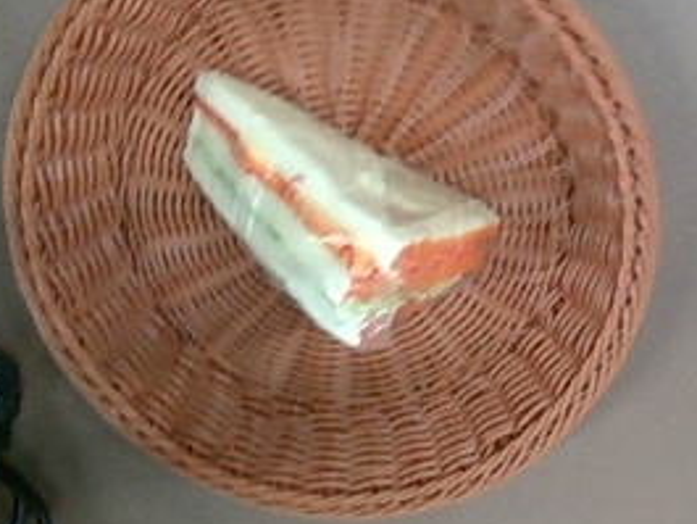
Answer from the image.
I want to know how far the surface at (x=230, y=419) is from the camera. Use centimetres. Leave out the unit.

49.2

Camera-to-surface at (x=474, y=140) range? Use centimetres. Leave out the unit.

45.7

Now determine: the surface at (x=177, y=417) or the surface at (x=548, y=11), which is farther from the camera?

surface at (x=177, y=417)

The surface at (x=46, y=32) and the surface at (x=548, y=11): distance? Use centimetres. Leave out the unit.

20.2

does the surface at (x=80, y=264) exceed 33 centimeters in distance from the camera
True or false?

True

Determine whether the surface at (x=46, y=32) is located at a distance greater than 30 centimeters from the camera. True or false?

True

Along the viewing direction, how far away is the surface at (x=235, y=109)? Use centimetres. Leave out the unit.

45.7

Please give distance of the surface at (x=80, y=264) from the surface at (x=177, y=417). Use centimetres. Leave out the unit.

8.1

